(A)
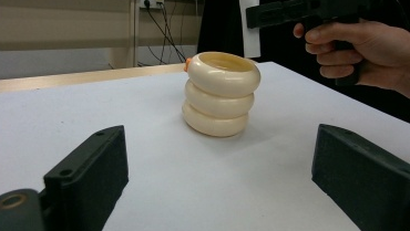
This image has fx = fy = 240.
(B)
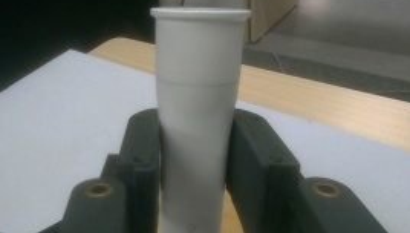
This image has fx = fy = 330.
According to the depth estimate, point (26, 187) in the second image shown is 310 mm from the camera.
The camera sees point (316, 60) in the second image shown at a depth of 1694 mm.
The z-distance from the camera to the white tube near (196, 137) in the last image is 80 mm.
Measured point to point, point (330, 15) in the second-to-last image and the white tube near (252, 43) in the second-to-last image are 88 mm apart.
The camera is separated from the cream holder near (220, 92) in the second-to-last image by 306 mm.
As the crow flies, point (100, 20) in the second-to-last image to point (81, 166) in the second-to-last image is 1713 mm.
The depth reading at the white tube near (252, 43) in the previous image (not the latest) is 299 mm.
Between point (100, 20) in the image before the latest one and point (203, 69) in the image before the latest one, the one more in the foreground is point (203, 69) in the image before the latest one.
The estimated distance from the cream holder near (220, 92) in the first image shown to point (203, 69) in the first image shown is 37 mm.
